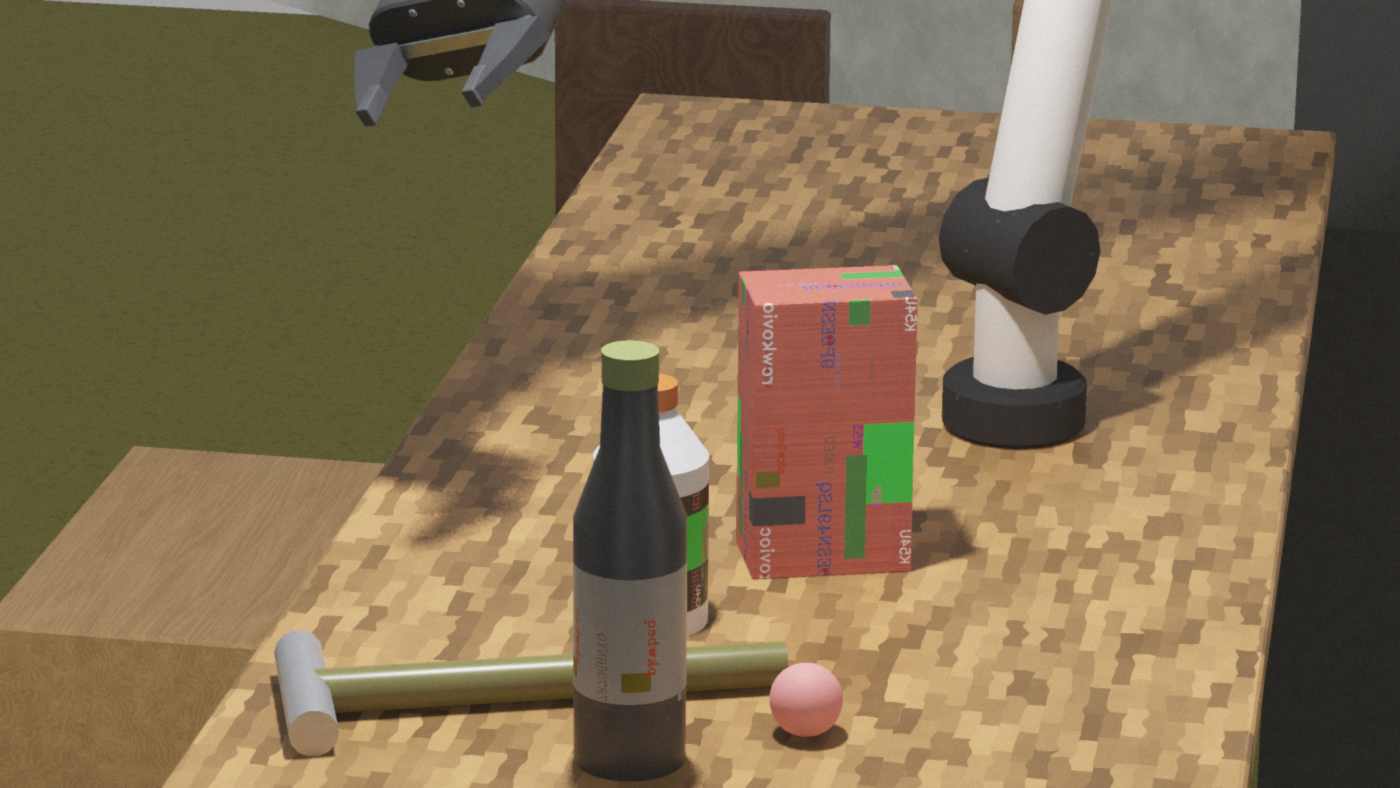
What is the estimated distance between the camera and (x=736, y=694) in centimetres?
238.4

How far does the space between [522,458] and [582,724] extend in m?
0.468

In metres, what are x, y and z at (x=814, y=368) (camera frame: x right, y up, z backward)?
(0.066, 0.015, -2.500)

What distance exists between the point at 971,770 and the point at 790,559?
282 mm

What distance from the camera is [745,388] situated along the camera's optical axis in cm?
253.2

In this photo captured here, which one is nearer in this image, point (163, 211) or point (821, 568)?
point (821, 568)

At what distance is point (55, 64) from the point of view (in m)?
6.845

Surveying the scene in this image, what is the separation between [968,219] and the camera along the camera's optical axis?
8.973 ft

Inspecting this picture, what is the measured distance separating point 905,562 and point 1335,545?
1.243 m

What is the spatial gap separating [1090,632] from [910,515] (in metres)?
0.139

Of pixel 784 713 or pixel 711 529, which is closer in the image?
pixel 784 713

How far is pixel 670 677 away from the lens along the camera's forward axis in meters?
2.266

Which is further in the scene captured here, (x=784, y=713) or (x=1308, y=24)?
(x=1308, y=24)

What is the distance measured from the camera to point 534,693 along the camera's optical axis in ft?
7.743

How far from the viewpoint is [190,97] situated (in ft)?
21.893

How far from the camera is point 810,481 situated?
8.279 ft

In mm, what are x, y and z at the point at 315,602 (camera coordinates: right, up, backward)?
(-223, -121, -2503)
